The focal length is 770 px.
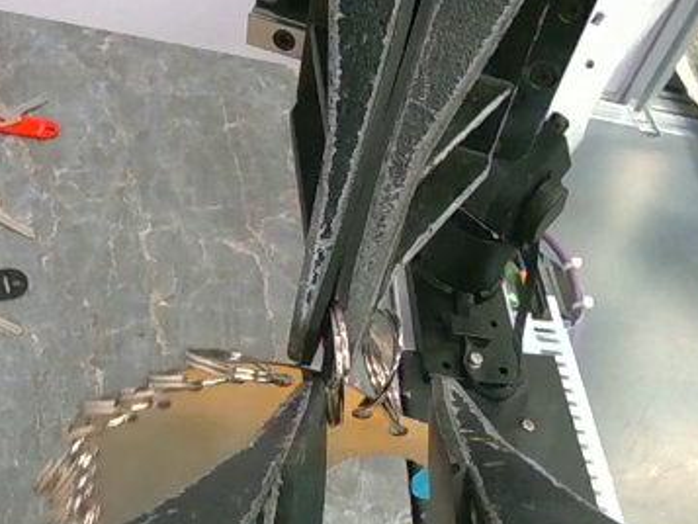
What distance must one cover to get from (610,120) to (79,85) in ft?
1.665

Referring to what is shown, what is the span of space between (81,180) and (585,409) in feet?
1.246

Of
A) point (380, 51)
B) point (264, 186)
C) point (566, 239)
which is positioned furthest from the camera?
point (566, 239)

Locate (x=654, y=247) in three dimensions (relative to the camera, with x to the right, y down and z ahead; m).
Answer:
(0.262, -0.013, 0.647)

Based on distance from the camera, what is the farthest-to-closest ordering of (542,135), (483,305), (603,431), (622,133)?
1. (622,133)
2. (483,305)
3. (603,431)
4. (542,135)

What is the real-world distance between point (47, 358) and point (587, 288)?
1.273ft

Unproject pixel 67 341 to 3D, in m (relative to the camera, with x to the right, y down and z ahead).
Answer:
(-0.163, 0.046, 0.450)

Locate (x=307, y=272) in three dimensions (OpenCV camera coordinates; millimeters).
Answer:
(-7, 2, 142)

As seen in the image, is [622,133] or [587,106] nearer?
[587,106]

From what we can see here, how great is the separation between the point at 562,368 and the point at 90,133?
383 millimetres

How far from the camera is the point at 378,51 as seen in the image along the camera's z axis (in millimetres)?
138

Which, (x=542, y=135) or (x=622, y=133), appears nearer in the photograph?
(x=542, y=135)

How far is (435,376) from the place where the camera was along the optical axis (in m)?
0.480

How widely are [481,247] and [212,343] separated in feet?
0.595

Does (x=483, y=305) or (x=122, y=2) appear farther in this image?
(x=122, y=2)

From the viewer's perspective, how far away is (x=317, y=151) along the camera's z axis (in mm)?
183

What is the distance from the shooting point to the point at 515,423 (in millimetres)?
474

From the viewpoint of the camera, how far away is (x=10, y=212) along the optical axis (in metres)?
0.509

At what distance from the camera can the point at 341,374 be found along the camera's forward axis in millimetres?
143

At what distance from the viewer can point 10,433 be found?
1.319 ft

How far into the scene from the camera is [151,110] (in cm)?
61.8

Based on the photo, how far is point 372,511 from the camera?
41.8 cm

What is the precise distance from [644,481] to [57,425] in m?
0.350
